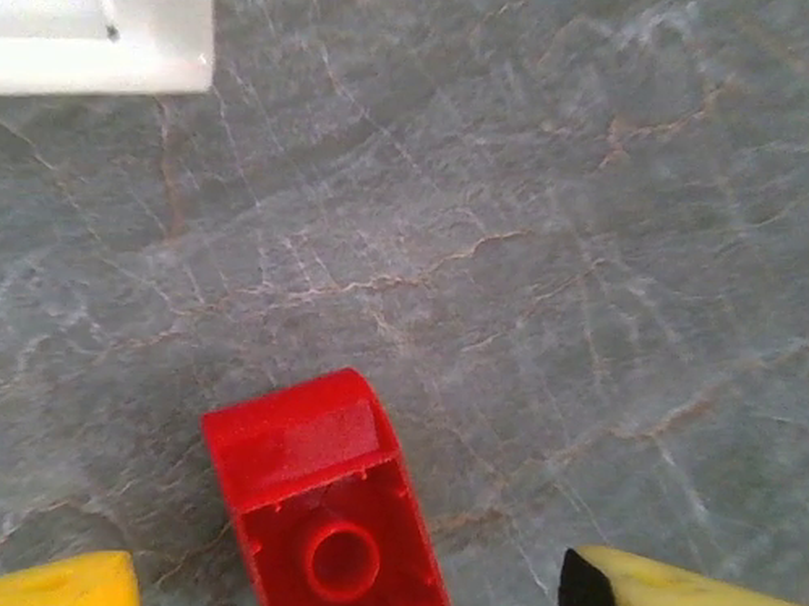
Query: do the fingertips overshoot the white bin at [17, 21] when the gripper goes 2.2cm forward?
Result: no
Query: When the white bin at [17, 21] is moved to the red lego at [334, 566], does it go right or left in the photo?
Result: right
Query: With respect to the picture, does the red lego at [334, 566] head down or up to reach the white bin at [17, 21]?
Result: up
